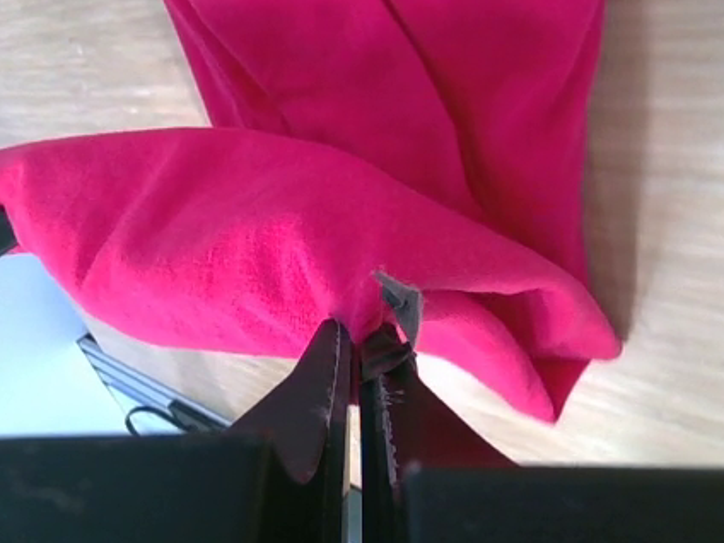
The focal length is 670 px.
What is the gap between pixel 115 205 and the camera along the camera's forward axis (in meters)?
0.213

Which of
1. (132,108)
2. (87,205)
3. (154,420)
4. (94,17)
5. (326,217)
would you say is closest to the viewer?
(326,217)

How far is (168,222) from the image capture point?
0.667ft

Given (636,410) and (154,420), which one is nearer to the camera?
(636,410)

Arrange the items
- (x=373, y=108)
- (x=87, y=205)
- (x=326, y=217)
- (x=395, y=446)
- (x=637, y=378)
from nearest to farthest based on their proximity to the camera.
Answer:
(x=395, y=446) < (x=326, y=217) < (x=87, y=205) < (x=373, y=108) < (x=637, y=378)

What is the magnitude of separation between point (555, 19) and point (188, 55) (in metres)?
0.188

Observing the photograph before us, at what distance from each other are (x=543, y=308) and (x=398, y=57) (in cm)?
10.3

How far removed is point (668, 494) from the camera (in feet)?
0.109

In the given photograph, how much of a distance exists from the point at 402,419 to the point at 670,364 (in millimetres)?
211

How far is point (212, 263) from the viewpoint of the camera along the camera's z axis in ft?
0.602

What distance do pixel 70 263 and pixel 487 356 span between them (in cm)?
14.4

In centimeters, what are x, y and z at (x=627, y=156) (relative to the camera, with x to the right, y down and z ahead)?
(8.8, -3.8, 21.9)

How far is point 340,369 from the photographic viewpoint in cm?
10.9

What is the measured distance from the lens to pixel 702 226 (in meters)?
0.217

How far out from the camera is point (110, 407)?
941 millimetres

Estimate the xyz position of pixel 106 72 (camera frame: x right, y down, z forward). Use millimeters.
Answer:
(-157, -122, 407)

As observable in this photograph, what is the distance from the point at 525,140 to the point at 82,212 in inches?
5.77

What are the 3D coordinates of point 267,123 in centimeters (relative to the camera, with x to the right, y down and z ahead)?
(-4.2, -6.6, 29.7)

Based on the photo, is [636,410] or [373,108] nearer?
[373,108]

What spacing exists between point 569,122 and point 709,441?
6.04 inches

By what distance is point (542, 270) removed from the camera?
212 mm

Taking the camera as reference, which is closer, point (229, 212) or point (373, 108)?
point (229, 212)

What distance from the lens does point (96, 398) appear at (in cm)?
92.3
